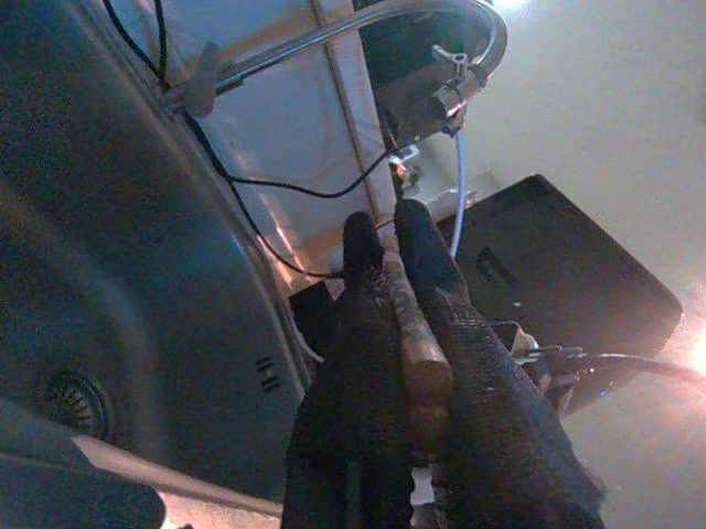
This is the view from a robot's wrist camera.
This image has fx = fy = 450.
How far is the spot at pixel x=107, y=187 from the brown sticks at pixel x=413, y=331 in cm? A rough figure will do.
~46 cm.
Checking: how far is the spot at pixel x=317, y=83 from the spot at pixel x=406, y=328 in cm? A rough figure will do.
~53 cm.
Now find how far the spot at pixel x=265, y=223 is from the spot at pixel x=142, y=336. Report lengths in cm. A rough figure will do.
~25 cm.
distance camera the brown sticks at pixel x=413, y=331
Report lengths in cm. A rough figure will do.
~7 cm.
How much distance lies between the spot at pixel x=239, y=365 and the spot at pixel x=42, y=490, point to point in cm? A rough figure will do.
~44 cm.
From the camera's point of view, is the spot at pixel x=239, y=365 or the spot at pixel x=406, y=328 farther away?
The spot at pixel x=239, y=365.
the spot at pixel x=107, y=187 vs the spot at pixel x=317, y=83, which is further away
The spot at pixel x=317, y=83.
